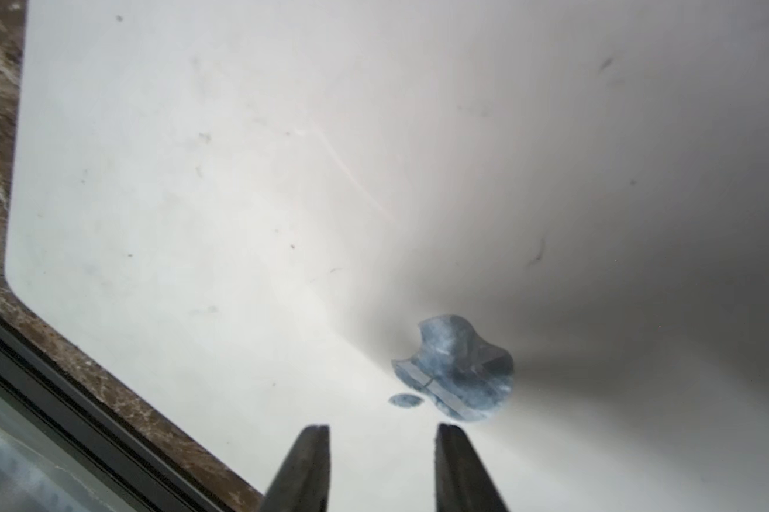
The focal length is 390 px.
Input: In the wrist view, how should the gripper be shifted to sit in line with the logo at (459,365), in cm? Return JSON. Use signs: + is right and up.
Output: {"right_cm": 2.2, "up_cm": 0.6}
Input: how far away is the logo at (459,365) from the camera in this shot
Measure in cm. Return JSON.
Output: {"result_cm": 10.8}
